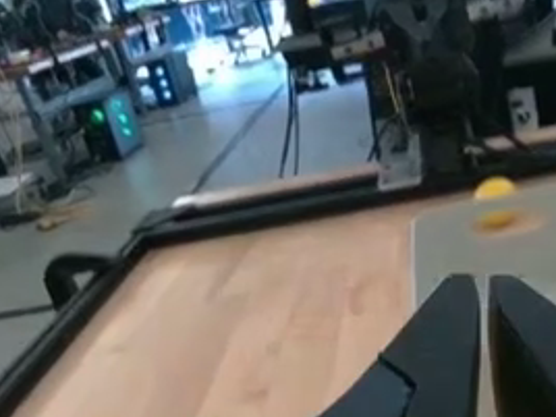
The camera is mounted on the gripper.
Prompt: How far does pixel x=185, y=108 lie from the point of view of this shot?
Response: 5.595 metres

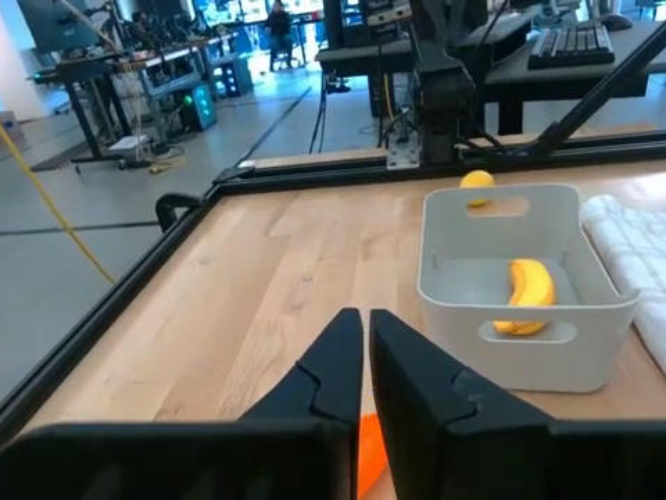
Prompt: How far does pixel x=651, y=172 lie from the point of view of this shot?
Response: 0.596 metres

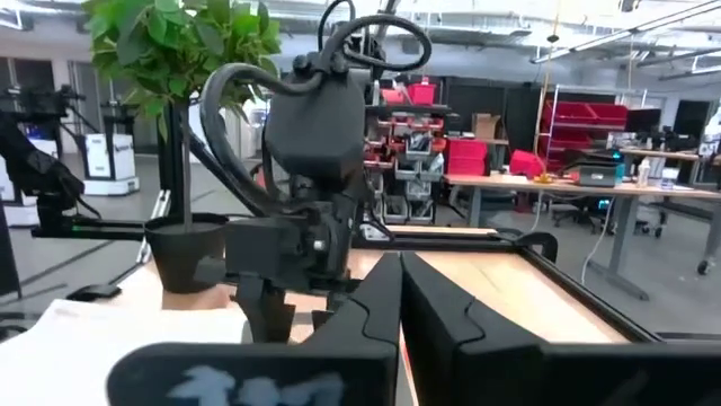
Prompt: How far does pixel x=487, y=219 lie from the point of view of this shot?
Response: 3.151 metres

